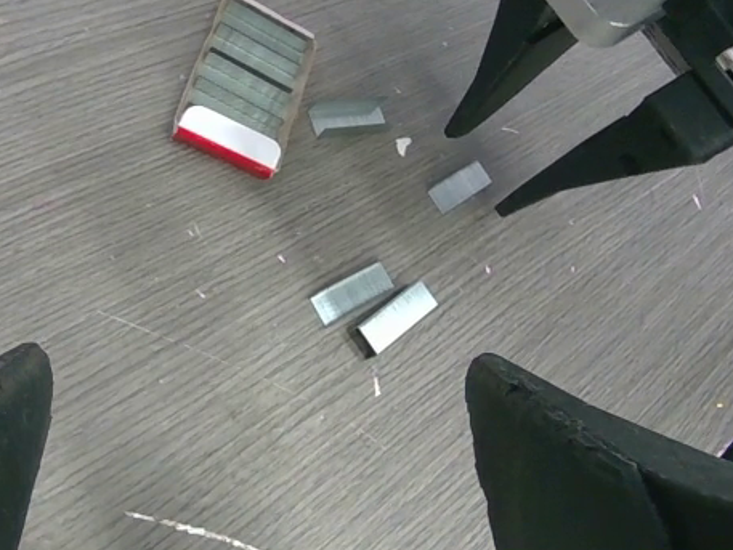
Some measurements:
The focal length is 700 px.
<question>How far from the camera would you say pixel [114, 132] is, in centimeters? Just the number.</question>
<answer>23.2</answer>
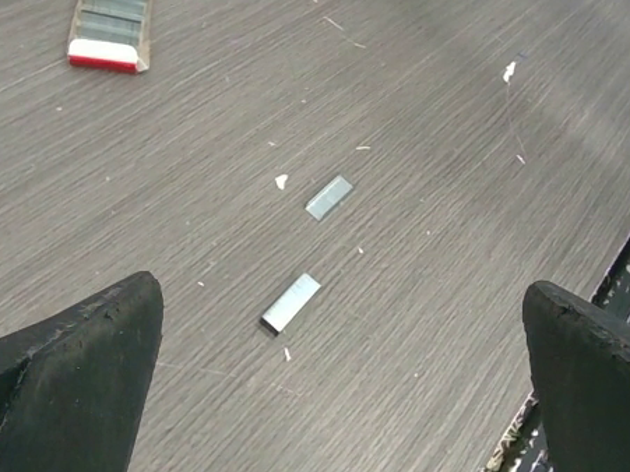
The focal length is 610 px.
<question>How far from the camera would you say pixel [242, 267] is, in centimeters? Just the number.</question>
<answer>33.0</answer>
